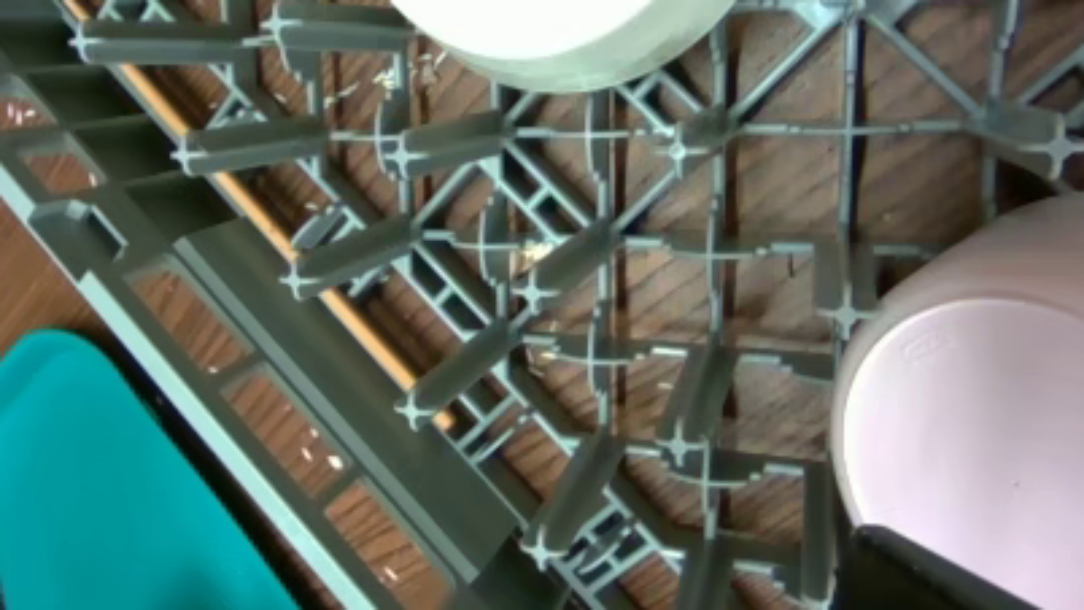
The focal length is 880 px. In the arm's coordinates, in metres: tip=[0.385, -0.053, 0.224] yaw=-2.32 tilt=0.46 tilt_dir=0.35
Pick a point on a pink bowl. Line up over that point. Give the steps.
Pink bowl: at (1058, 438)
Spot straight below the gripper: (686, 221)
Gap right in the image ~ 0.088 m
Gap up in the image ~ -0.021 m
Image right, in the arm's axes = (cos(yaw), sin(yaw)) = (cos(-2.32), sin(-2.32)) = (-0.681, -0.732)
Image up, in the arm's axes = (-sin(yaw), cos(yaw)) = (0.732, -0.681)
Move = gap right * image right + gap up * image up = 0.088 * (-0.681, -0.732) + (-0.021) * (0.732, -0.681) = (-0.075, -0.050) m
Goal = tip + move = (0.385, -0.053) + (-0.075, -0.050) = (0.310, -0.103) m
Length of the move = sqrt((-0.075)**2 + (-0.050)**2) = 0.090 m
Already lined up (within 0.02 m)? 0.090 >= 0.02, so no
